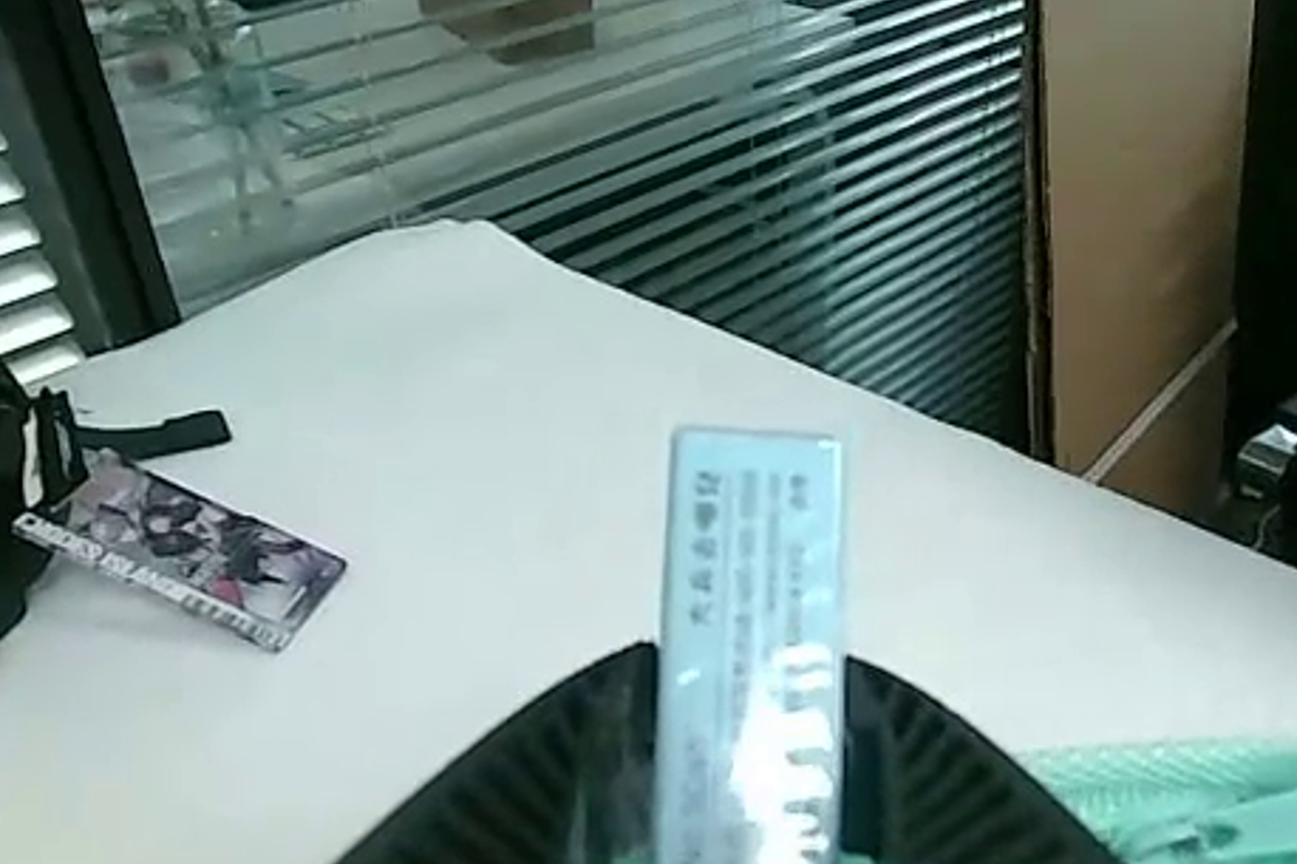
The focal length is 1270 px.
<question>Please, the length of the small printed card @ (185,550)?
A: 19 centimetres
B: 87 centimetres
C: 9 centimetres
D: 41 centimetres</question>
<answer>C</answer>
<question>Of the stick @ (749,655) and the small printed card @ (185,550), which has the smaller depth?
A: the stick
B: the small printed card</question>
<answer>A</answer>
